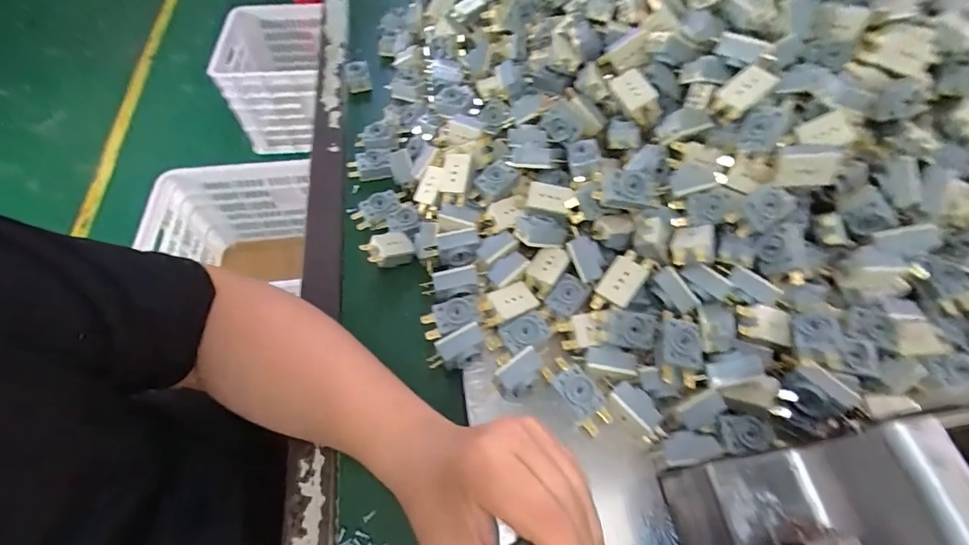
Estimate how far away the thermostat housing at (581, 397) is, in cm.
33.7
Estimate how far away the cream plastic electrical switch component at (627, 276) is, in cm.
36.5
